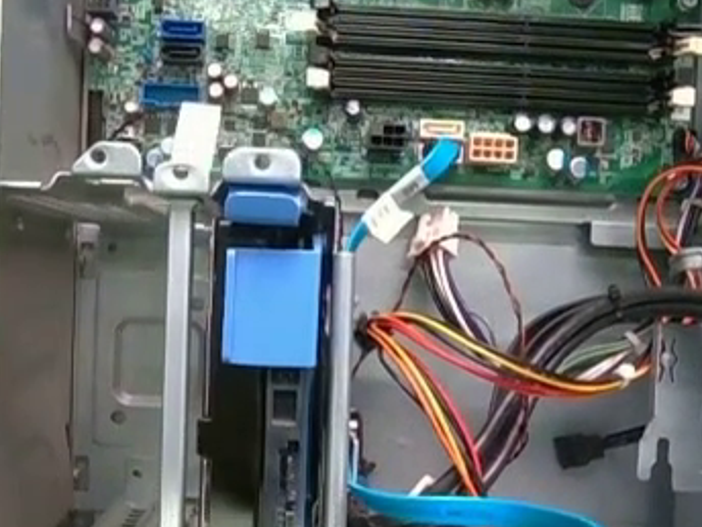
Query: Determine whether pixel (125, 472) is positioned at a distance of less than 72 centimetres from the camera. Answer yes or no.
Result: yes
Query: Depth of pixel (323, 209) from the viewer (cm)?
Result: ~19.0 centimetres
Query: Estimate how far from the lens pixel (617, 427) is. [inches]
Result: ~13.5 inches
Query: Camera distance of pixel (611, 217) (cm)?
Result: ~33.9 centimetres
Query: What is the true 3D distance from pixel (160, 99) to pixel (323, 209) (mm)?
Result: ~150 millimetres
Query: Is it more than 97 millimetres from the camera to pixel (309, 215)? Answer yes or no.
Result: yes
